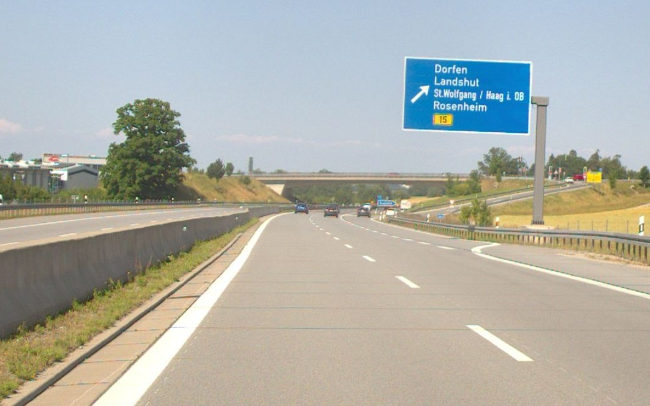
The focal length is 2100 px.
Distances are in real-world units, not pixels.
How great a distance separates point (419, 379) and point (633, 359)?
344 centimetres

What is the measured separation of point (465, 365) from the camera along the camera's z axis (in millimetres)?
19369

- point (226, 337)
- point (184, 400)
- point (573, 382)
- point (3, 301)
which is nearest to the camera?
point (184, 400)

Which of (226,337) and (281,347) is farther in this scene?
(226,337)

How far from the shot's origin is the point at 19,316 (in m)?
21.3

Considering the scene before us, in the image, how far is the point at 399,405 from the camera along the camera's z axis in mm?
15592

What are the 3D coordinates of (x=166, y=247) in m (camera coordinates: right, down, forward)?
(-3.32, 0.92, 44.13)

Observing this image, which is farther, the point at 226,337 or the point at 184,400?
the point at 226,337

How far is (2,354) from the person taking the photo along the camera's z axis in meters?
19.0

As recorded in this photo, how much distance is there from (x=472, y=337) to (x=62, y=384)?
24.1 feet

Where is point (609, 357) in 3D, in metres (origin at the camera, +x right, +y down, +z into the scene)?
(2.78, 1.50, 20.47)

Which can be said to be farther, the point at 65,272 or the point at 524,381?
the point at 65,272

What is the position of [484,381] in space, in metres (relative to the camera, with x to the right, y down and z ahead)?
(1.35, 1.50, 17.71)

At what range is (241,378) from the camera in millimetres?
18226

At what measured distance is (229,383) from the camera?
17.4 m

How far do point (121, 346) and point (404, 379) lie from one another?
493cm

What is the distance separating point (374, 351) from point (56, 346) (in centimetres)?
321

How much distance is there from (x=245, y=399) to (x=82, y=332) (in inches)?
289

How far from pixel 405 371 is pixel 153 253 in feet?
70.6

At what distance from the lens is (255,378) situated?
59.3ft

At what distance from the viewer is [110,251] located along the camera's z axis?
31990 mm

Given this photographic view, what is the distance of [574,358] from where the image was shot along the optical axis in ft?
67.6

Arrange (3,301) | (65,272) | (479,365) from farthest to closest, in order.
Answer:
(65,272) → (3,301) → (479,365)
